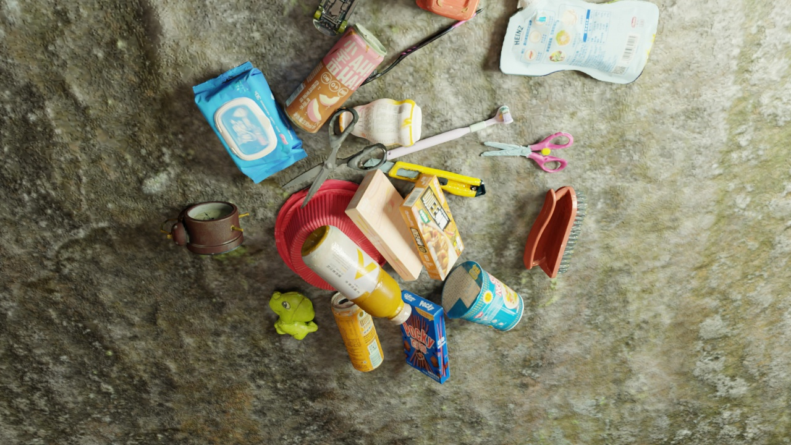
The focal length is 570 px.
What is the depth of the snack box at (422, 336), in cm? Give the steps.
Edge pixels: (402, 290), (443, 382)
True span parallel to the image plane: about 17.1 cm
Apparent span = sqrt((443 - 402)^2 + (382 - 290)^2) = 101 px
Distance from the camera = focal length * true span / apparent span = 570 * 17.1 / 101 = 96.5 cm
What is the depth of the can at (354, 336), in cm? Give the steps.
Edge pixels: (338, 292), (369, 371)
True span parallel to the image plane: about 14.4 cm
Apparent span = sqrt((369 - 338)^2 + (371 - 292)^2) = 85 px
Distance from the camera = focal length * true span / apparent span = 570 * 14.4 / 85 = 96.6 cm
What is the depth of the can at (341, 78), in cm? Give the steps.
Edge pixels: (373, 34), (293, 122)
True span parallel to the image plane: about 15.5 cm
Apparent span = sqrt((373 - 293)^2 + (122 - 34)^2) = 119 px
Distance from the camera = focal length * true span / apparent span = 570 * 15.5 / 119 = 74.2 cm
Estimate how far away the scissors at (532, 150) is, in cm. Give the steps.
Edge pixels: (480, 154), (573, 142)
True span parallel to the image plane: about 13.8 cm
Apparent span = sqrt((573 - 480)^2 + (154 - 142)^2) = 94 px
Distance from the camera = focal length * true span / apparent span = 570 * 13.8 / 94 = 83.7 cm
